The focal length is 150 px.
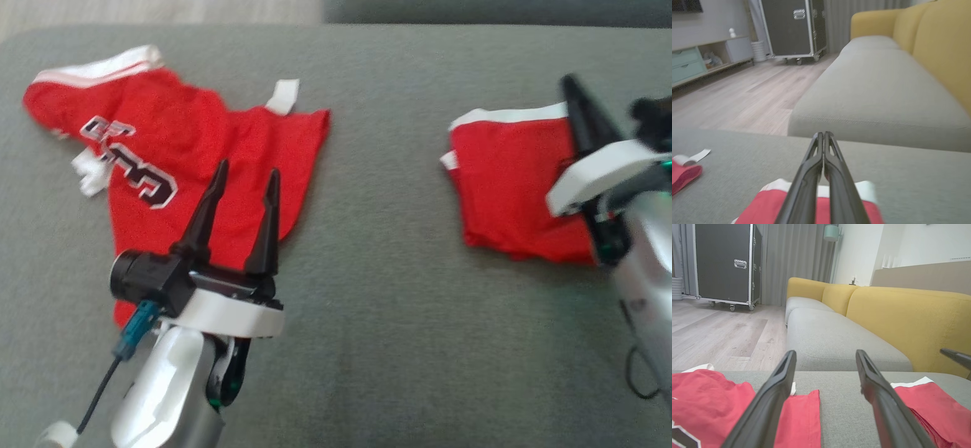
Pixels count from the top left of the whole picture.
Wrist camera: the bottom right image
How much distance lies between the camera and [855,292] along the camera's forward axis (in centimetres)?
153.5

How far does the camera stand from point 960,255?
43.95 inches

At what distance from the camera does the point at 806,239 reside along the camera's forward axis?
3172 millimetres

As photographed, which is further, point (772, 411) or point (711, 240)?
point (711, 240)

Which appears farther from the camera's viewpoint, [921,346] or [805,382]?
[921,346]

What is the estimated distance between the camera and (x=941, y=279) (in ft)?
3.245

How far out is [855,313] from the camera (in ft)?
4.804

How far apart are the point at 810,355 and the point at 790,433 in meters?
0.394

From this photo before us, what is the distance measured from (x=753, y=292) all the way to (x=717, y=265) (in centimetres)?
55.6

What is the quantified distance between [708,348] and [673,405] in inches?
47.39

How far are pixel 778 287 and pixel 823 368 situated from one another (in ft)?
10.251

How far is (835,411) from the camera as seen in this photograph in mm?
261

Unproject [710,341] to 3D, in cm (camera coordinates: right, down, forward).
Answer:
(-92.5, 4.6, 127.4)

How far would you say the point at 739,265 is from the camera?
212.9cm

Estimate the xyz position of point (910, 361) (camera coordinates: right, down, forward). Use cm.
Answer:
(44.3, 12.7, 73.9)

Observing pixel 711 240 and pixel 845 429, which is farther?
pixel 711 240

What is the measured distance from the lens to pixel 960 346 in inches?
25.41
